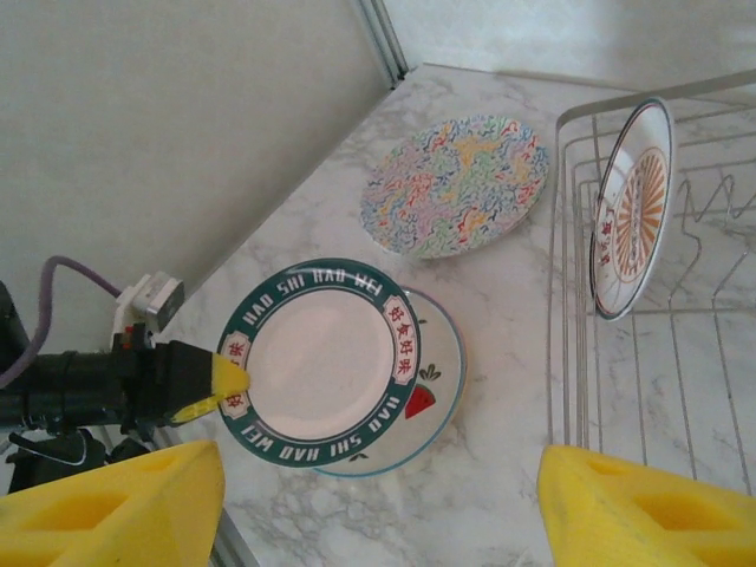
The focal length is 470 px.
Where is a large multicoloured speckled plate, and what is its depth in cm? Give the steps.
Pixel: (455, 186)
Edge pixels: (365, 227), (544, 146)
Apparent span = √((544 - 365)² + (227 - 146)²) = 196 px
Physical span ≈ 25.0 cm
Depth = focal length · physical span / apparent span = 470 · 25.0 / 196 = 59.9 cm
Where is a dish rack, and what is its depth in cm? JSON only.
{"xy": [652, 386], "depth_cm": 39.4}
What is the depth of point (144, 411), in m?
0.34
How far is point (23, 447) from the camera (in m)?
0.42
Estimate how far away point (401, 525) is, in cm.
41.3
